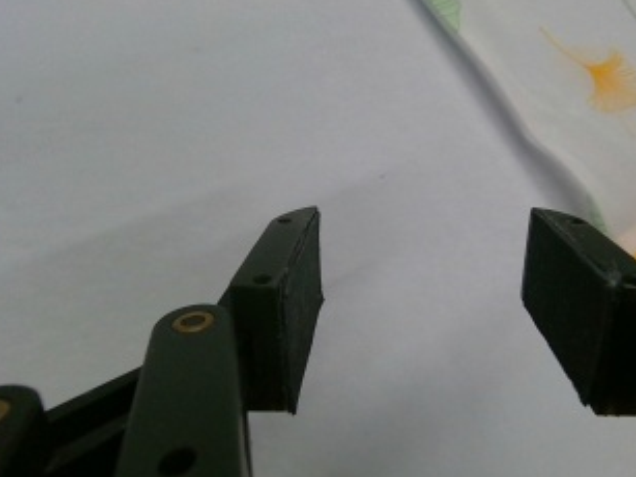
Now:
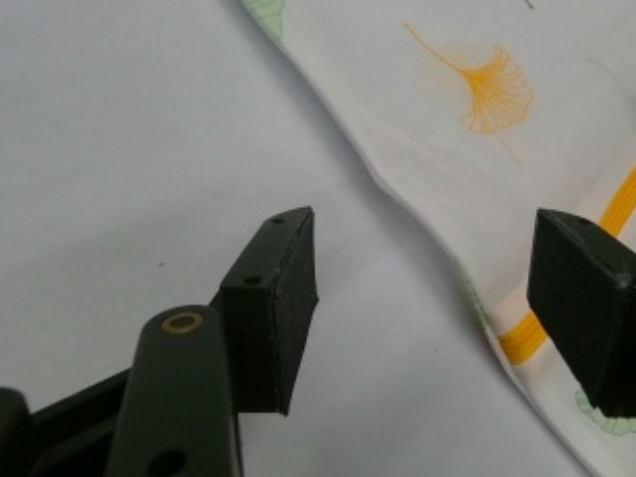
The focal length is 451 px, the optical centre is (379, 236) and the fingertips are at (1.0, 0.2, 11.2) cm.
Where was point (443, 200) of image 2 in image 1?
[576, 157]
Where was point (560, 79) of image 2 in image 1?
out of view
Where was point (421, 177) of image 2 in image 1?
[559, 138]
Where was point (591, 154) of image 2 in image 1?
out of view
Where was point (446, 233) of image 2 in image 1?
[581, 179]
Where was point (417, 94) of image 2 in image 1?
[552, 79]
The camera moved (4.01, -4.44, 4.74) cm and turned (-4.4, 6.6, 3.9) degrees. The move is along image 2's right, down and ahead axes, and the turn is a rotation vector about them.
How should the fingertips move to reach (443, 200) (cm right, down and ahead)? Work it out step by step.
Match in image 1: (576, 157)
Lens distortion: small
With the camera's turn undone = (576, 157) rotated by (4.4, -6.6, -3.9) degrees = (513, 114)
Shift in y = 114 − 200 = -86 px
Pixels from centre = 114 − 236 = -122 px
Depth = (focal length × move down − pixels from centre × move ahead) ÷ shift = (451 × (-4.44) − (-122) × 4.74) ÷ (-86) = (-2002.44 − (-578.28)) ÷ (-86) = -1424.16 ÷ (-86) = 16.6 cm
Right of the camera = (x − centre x) × depth ÷ focal length = (443 − 379) × 16.6 ÷ 451 = 2.4 cm
Down from the camera = (y − centre y) × depth ÷ focal length = (200 − 236) × 16.6 ÷ 451 = -1.3 cm
Offset = (right, down, depth) − fingertips = (2.4, -1.3, 16.6) − (1.0, 0.2, 11.2) = (1.4, -1.5, 5.4) cm
Between the fingers? no
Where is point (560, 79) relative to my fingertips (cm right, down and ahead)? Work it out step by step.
Match in image 1: out of view, so can't triangulate
Depth by eye ≈ 21.4 cm
Right of the camera = (x − centre x) × depth ÷ focal length = (560 − 379) × 21.4 ÷ 451 = 8.6 cm
Down from the camera = (y − centre y) × depth ÷ focal length = (79 − 236) × 21.4 ÷ 451 = -7.4 cm
Offset = (right, down, depth) − fingertips = (8.6, -7.4, 21.4) − (1.0, 0.2, 11.2) = (7.6, -7.6, 10.2) cm
Between the fingers? no
